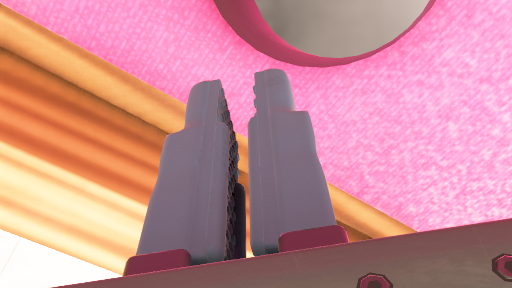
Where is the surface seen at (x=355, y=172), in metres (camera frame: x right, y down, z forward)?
(0.059, 0.017, 0.268)

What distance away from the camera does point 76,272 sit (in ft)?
4.701

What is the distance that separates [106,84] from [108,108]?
0.013m

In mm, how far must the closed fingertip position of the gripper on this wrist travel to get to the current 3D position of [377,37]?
61

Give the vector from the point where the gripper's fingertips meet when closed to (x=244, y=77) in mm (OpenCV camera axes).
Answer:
(-2, -23, 77)

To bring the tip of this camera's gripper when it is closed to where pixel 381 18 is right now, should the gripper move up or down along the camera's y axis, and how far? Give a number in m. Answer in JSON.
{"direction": "up", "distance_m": 0.036}

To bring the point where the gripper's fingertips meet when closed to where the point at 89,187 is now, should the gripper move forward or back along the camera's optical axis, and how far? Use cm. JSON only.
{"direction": "forward", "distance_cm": 4.3}

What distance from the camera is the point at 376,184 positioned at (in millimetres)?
273

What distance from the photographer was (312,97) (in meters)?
0.238

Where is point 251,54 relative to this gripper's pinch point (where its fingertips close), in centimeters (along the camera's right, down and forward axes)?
(0.1, -3.3, 7.0)

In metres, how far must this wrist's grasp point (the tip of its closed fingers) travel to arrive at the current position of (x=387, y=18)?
0.065

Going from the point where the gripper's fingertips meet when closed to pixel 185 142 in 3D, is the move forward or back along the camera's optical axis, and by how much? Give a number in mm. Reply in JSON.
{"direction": "back", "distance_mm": 37}

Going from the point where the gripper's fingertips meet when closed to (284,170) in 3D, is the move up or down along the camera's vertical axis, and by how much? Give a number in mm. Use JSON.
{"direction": "down", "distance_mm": 17}

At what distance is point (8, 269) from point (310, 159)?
5.198 ft

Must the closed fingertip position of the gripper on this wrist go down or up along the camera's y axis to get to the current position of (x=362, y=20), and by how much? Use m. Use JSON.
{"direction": "up", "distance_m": 0.035}

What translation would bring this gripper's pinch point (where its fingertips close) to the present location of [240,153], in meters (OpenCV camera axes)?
(-0.006, 0.017, 0.112)

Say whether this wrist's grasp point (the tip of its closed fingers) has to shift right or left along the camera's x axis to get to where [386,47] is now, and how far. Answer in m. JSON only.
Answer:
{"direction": "right", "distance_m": 0.065}

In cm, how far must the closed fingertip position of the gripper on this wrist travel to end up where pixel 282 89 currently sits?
2.6

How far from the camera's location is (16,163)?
0.188 metres

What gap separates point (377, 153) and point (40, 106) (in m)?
0.180
